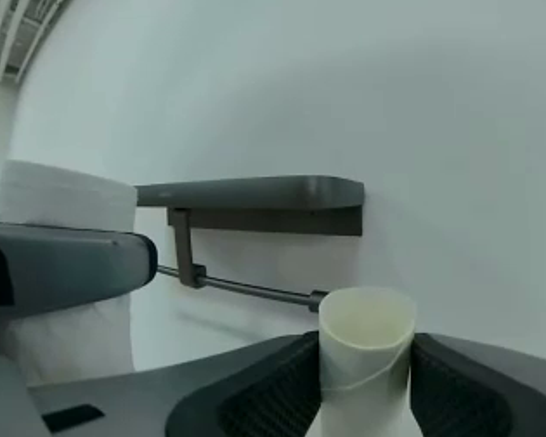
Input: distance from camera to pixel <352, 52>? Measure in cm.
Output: 25.1
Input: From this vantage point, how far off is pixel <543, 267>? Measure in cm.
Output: 14.3
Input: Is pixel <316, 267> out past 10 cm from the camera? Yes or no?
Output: yes
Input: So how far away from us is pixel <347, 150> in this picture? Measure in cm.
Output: 25.2
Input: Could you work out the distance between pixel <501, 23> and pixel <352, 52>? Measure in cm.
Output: 16.6
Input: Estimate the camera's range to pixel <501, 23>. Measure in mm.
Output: 154
